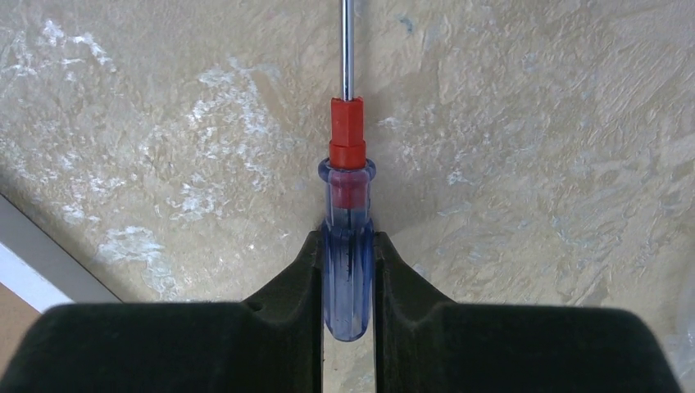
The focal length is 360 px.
How far are the pincers' tips from the screwdriver at pixel (347, 196)? Use centimeters. Say it as you would aloud.
Three centimetres.
